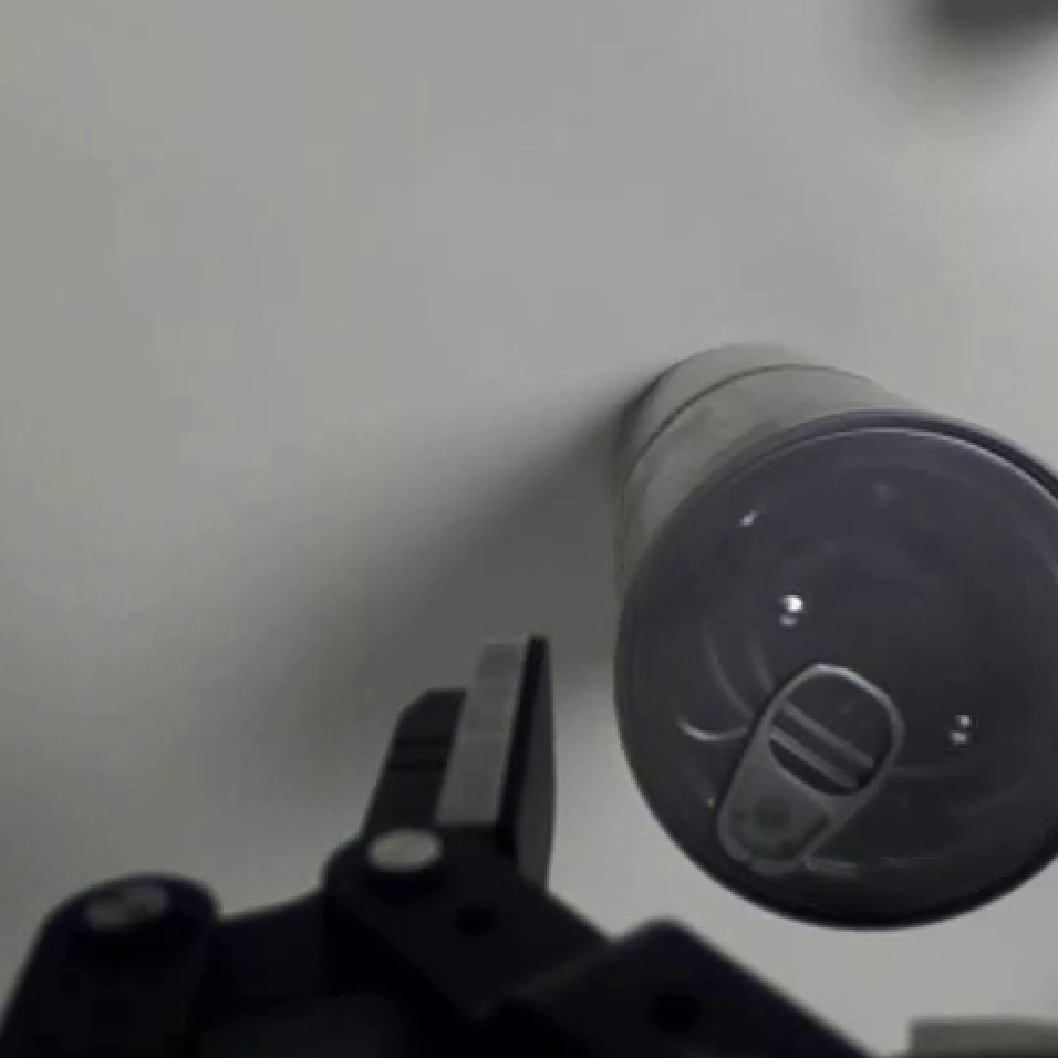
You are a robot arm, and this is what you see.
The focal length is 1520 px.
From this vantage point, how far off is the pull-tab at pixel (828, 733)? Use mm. 214mm.
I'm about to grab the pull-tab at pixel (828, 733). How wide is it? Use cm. That'd be about 1.9cm.
